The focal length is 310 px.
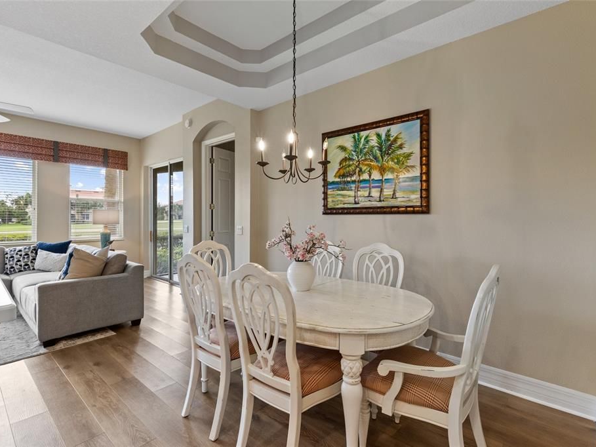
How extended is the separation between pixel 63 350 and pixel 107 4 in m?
2.92

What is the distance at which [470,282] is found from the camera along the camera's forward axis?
2.32 metres

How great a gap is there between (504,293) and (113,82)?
4.63m

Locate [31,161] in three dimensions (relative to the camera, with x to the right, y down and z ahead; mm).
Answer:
(-4401, -1025, 5199)

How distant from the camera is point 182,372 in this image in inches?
98.0

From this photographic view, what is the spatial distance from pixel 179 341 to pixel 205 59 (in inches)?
110

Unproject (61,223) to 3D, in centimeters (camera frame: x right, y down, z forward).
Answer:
(-412, 1, 548)

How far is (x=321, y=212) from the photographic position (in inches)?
130

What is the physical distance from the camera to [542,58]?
2.02 metres

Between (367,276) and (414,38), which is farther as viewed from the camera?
(367,276)

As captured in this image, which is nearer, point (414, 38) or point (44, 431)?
point (44, 431)

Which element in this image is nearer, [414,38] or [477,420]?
[477,420]

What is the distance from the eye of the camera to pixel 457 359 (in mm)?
2411

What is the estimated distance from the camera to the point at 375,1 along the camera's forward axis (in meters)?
2.27

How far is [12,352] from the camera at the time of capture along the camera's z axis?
2831 mm

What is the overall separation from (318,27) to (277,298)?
232cm

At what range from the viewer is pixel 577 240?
6.25ft

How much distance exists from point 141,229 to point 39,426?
5.01 meters

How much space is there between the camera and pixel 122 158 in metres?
6.20

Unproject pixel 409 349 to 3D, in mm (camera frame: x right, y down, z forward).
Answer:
(638, 721, 1725)

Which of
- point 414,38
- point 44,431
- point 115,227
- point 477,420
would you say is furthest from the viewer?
point 115,227

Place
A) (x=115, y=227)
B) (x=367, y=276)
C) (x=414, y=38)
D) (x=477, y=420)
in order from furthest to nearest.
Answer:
(x=115, y=227)
(x=367, y=276)
(x=414, y=38)
(x=477, y=420)

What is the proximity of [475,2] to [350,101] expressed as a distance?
1279 mm
